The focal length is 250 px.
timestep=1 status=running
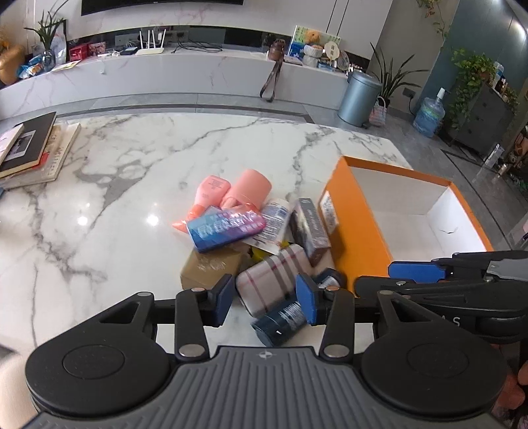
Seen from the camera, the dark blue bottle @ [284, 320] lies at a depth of 10.5 inches.
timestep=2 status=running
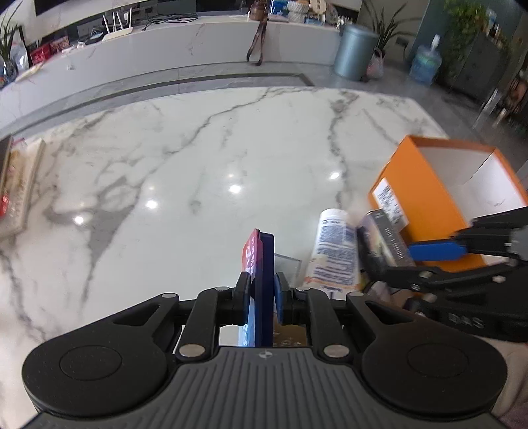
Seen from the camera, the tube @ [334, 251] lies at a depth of 9.5 inches.
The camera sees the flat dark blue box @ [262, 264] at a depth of 6.1 inches.
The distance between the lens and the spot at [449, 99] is 72.4 inches.
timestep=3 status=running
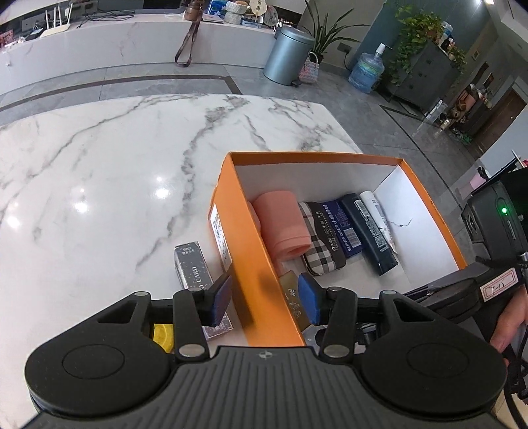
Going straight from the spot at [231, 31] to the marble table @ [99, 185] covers 61.4 inches.
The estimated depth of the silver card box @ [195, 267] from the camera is 8.4 inches.
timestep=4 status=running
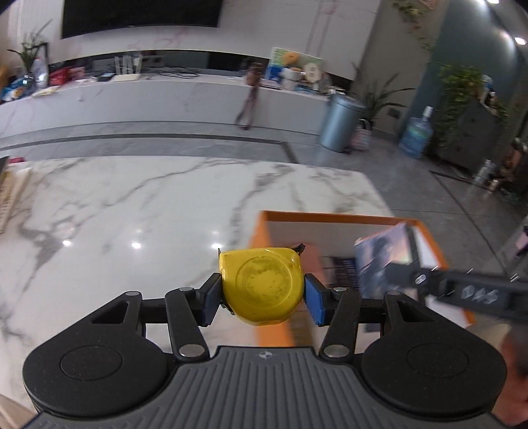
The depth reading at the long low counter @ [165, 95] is 56.5 inches.
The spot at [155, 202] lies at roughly 17.4 inches from the camera.
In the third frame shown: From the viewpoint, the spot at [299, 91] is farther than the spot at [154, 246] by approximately 52.0 inches.
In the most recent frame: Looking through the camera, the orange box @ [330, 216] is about 13.3 inches away.
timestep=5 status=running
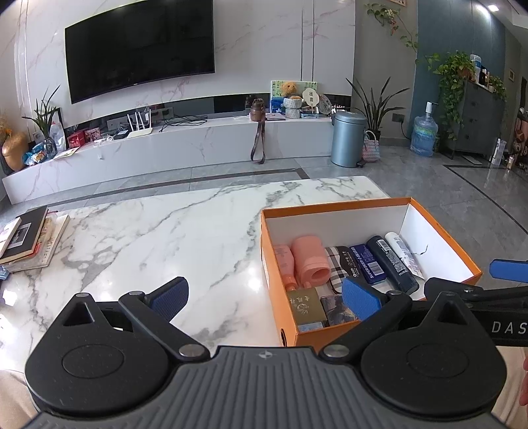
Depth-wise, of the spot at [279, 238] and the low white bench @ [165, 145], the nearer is the spot at [279, 238].
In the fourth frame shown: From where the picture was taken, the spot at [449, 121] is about 78.2 inches away.
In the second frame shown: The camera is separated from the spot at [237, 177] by 12.8 inches.
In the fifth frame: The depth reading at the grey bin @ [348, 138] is 67.1 inches.
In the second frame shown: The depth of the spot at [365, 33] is 46.6 inches.
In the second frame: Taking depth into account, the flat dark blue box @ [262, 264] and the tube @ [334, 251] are 4.4 inches apart.
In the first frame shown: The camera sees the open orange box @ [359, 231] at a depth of 12.0 inches.
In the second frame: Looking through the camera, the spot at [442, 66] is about 70.2 inches away.
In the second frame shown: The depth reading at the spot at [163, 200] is 11.6 inches.
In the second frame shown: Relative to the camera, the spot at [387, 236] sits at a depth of 9.2 inches.
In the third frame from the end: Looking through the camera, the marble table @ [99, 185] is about 11.0 inches away.
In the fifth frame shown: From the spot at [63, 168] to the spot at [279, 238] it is 82.8 inches.
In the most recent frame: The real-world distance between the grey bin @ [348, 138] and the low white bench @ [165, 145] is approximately 54.0 inches.
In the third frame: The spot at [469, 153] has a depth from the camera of 122.8 inches.
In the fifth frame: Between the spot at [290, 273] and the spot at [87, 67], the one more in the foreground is the spot at [290, 273].
